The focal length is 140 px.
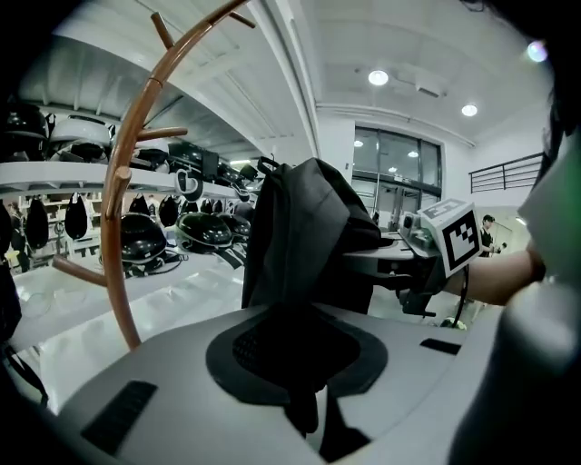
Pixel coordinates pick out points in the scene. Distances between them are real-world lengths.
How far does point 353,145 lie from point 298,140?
2.687 meters

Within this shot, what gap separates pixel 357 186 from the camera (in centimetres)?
456.2

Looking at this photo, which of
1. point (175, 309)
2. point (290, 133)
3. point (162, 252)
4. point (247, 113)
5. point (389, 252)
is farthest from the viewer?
point (290, 133)

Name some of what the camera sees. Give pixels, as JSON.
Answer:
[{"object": "coat rack", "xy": [112, 227]}]

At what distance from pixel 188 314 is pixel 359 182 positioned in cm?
551.1

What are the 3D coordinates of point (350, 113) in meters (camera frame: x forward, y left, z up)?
(3.658, -2.107, 4.137)

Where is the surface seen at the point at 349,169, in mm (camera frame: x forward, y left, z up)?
(4185, -2017, 2149)

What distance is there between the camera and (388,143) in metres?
3.888

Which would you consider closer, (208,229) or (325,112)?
(208,229)

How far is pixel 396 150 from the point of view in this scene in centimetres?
385.6

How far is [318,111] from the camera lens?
13.053ft

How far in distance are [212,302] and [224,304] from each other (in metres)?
0.097

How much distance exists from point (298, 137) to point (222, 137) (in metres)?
2.050

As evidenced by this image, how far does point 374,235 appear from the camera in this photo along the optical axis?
0.177 m

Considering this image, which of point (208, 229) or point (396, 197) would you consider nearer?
point (208, 229)

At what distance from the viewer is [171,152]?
530 mm

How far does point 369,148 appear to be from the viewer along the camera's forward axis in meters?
4.127

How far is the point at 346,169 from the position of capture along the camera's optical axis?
13.832 feet
